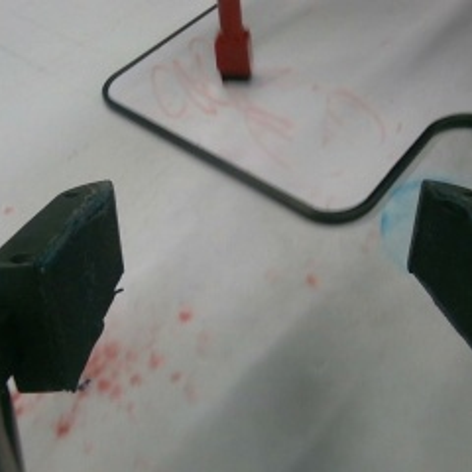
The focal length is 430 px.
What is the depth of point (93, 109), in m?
0.23
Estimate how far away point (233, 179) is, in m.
0.18
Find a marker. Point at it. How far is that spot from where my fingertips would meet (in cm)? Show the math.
Where the fingertips would meet: pixel (262, 217), depth ≈ 10.8 cm
Marker: pixel (233, 52), depth ≈ 21.0 cm
Ahead = object depth - fingertip depth = 21.0 - 10.8 = 10.2 cm
Right of the fingertips ≈ -1.0 cm
Down from the fingertips ≈ -8.6 cm
Distance = sqrt(ahead^2 + right^2 + down^2) = sqrt(10.2^2 + (-1.0)^2 + (-8.6)^2) = 13.4 cm
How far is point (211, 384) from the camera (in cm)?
13.5
